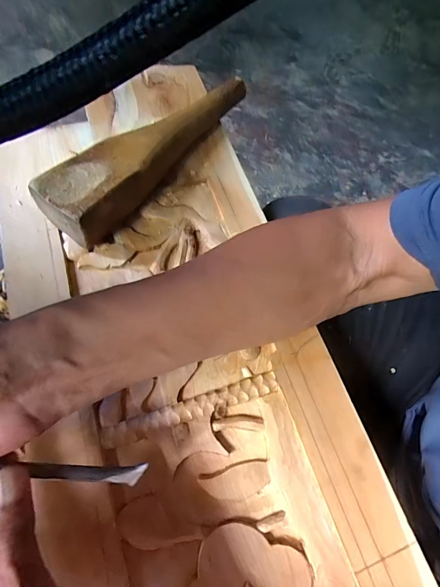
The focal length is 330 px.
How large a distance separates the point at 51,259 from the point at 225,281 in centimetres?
18.3

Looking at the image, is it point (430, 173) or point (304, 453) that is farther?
point (430, 173)

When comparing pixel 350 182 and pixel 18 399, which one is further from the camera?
pixel 350 182

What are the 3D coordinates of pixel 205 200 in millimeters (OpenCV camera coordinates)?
(-15, -99, 347)

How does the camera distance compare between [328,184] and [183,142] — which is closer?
[183,142]

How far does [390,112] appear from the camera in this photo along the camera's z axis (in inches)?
52.57

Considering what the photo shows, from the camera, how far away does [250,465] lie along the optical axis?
254 millimetres

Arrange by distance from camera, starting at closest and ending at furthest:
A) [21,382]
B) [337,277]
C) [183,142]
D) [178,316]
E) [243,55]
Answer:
[21,382] → [178,316] → [337,277] → [183,142] → [243,55]

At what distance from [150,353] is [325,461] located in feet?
0.566

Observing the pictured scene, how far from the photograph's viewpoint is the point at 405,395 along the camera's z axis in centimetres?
40.9

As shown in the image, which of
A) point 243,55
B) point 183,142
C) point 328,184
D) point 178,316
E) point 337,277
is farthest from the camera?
point 243,55

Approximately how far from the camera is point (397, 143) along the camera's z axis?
1.264 m

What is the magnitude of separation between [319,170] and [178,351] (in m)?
1.099

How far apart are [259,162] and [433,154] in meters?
0.745

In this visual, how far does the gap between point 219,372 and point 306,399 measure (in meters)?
0.077

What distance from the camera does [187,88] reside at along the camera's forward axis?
0.412m

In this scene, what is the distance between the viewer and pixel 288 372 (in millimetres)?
284

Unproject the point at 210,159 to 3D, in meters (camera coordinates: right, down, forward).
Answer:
(-0.010, -0.152, 0.370)

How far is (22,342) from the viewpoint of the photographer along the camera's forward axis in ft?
0.529

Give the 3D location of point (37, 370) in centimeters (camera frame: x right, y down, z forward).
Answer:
(-9.2, 3.9, 16.4)

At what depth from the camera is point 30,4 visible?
1.208 m

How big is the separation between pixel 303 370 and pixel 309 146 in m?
1.083

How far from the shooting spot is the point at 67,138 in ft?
1.170
